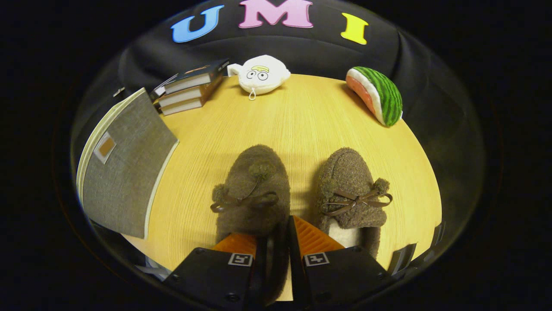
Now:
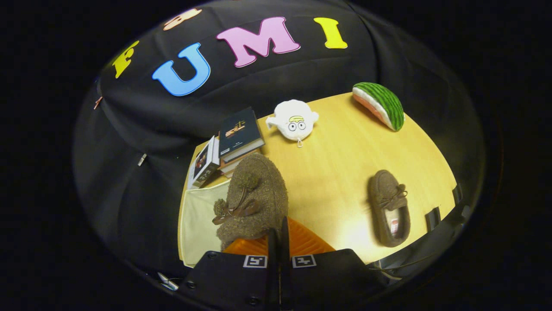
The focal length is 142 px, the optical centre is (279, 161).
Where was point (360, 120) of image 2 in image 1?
[343, 100]
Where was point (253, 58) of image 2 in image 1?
[260, 23]
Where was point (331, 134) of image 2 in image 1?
[298, 99]
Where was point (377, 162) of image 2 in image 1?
[346, 143]
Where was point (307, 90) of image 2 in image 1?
[300, 65]
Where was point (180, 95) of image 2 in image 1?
[179, 42]
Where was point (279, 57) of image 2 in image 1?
[285, 29]
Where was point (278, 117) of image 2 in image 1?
[244, 66]
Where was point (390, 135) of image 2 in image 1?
[377, 126]
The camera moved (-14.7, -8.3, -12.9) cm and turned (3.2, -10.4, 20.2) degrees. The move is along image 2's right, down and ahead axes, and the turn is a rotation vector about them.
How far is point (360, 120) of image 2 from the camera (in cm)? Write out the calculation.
In image 1: (343, 100)
Lens distortion: too large to triangulate
Depth ≈ 49.9 cm
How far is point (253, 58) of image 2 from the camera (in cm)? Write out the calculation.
In image 1: (260, 23)
Lens distortion: too large to triangulate
Depth ≈ 52.2 cm
